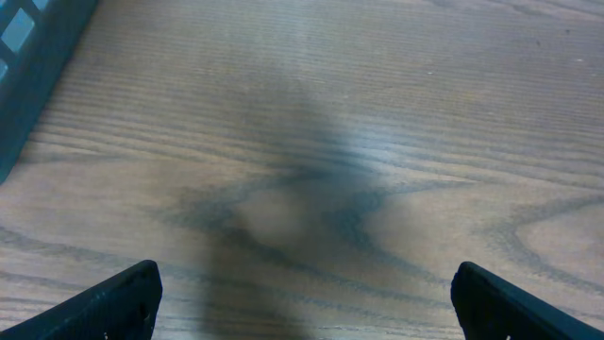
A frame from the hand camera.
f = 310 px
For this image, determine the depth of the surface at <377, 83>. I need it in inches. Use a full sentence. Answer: The surface at <377, 83> sits 9.9 inches from the camera.
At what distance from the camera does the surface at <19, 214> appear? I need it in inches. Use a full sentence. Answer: The surface at <19, 214> lies at roughly 7.8 inches from the camera.
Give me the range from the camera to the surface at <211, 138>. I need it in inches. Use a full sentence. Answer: The camera is separated from the surface at <211, 138> by 8.9 inches.
